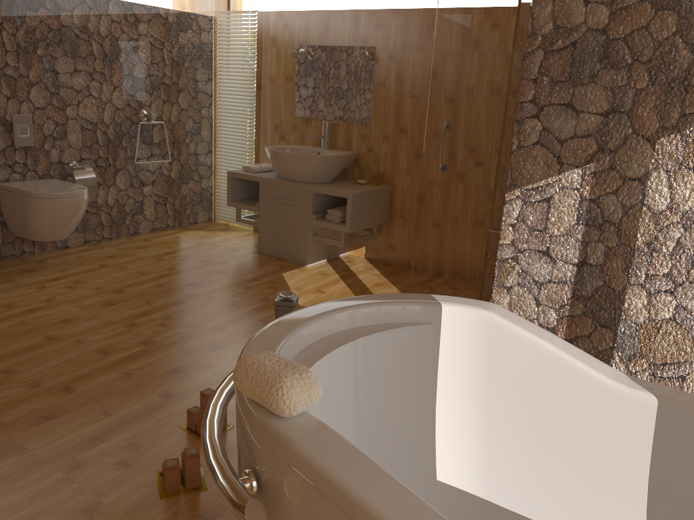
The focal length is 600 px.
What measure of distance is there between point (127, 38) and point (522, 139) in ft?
10.3

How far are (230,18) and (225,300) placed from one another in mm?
2743

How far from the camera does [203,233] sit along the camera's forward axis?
4.92m

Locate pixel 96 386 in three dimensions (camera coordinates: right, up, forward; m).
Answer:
(-1.01, -0.51, 2.44)

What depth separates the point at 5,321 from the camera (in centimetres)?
299

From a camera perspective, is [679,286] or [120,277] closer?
[679,286]

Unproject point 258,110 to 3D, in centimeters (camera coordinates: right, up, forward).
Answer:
(-71, 121, 486)

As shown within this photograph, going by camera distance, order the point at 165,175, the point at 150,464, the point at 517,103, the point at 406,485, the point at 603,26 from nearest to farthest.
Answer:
the point at 406,485, the point at 150,464, the point at 603,26, the point at 517,103, the point at 165,175

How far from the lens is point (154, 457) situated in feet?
6.58

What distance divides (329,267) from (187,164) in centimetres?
165

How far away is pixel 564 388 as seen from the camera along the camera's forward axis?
4.85 ft

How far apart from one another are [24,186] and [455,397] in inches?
126

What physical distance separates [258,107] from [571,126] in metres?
3.06

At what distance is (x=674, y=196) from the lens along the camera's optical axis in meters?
2.18

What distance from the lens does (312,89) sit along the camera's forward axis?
4.51 meters

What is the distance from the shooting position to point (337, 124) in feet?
14.6

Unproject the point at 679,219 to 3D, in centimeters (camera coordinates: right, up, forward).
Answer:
(121, 15, 218)

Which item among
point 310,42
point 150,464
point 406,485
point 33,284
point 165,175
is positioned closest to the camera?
point 406,485

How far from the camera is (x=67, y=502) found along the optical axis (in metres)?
1.77

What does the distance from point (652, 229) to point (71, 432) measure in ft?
7.31

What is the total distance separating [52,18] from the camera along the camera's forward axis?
384 centimetres

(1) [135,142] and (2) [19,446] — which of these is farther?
(1) [135,142]

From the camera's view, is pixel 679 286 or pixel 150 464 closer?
pixel 150 464
